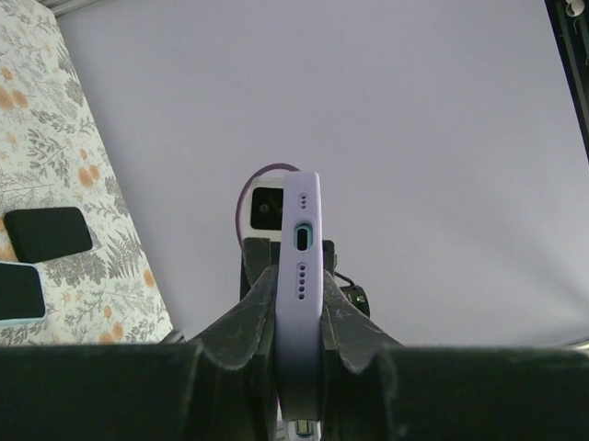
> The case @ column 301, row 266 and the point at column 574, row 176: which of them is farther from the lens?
The point at column 574, row 176, it's more distant.
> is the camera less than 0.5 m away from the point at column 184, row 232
no
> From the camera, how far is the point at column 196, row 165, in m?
0.859 m, roughly.
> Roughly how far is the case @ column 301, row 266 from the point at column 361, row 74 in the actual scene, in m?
roughly 0.783 m
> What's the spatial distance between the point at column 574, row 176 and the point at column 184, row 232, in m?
About 0.833 m, straight-line.
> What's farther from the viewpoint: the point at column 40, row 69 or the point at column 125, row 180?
It's the point at column 125, row 180.
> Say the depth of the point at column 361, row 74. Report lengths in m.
0.810 m from the camera.
